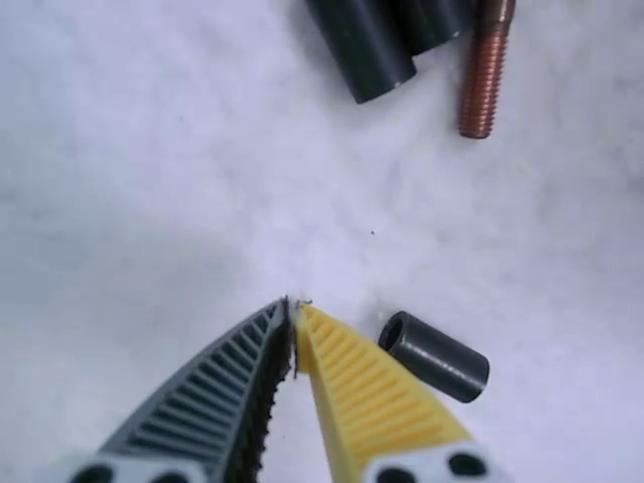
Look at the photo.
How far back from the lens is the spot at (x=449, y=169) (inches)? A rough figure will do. 6in.
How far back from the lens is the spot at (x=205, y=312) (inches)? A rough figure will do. 6in.
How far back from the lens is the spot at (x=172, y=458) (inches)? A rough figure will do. 3in.
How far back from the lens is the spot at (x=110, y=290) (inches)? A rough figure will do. 6in.
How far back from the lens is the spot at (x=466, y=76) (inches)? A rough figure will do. 5in.
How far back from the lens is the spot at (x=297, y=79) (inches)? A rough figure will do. 5in.
